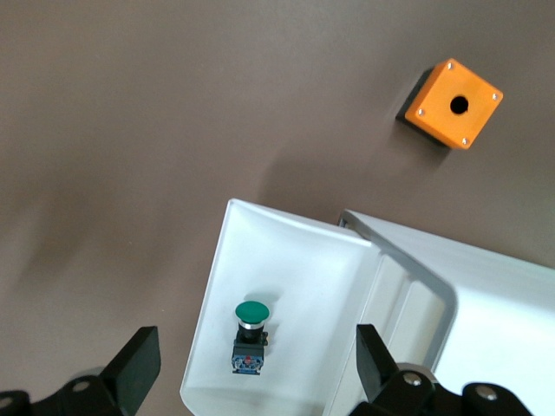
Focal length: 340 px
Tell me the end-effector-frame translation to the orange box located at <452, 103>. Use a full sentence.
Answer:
The fingertips will meet the orange box located at <452, 103> after a gripper-frame move of 21 cm right, 15 cm up and 24 cm forward.
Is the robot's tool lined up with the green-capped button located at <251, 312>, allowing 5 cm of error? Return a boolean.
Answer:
False
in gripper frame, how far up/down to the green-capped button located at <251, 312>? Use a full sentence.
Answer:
For the arm to point straight at the green-capped button located at <251, 312>, its up/down shift in gripper coordinates is 8 cm down.
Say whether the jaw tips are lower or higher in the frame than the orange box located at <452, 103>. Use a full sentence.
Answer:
The jaw tips are lower in the frame.
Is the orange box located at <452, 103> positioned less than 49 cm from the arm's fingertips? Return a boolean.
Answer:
True
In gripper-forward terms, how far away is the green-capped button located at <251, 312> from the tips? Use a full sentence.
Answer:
To be level with the green-capped button located at <251, 312>, the gripper must still advance 20 cm.
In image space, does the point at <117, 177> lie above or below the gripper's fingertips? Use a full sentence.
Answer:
In the image, the point at <117, 177> is above the gripper's fingertips.
